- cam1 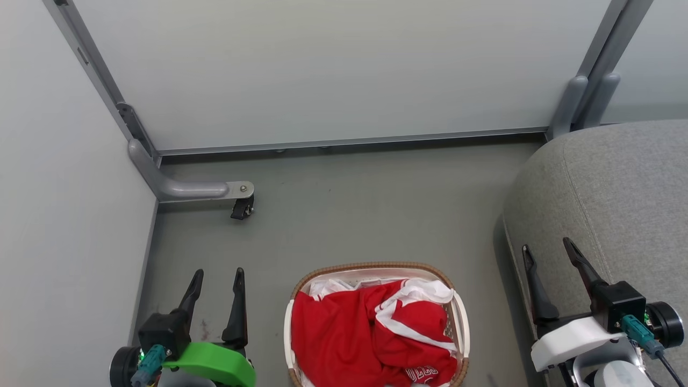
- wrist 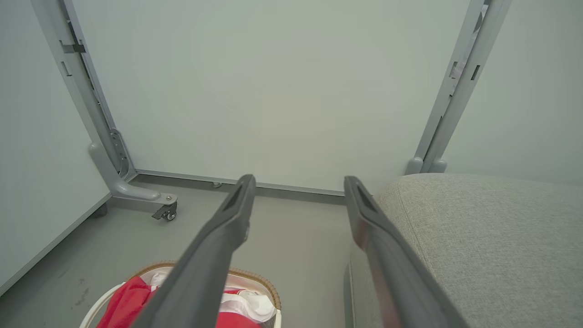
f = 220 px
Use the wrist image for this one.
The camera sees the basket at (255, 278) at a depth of 0.42 metres.
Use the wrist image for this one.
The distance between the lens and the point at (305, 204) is 0.81 metres.
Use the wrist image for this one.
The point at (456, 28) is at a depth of 0.49 metres.
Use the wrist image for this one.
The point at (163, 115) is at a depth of 0.69 metres.
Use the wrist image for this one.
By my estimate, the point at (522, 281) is 0.21 metres from the camera.
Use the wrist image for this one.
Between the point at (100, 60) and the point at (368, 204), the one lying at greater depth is the point at (100, 60).
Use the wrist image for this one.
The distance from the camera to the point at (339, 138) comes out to 0.67 metres.
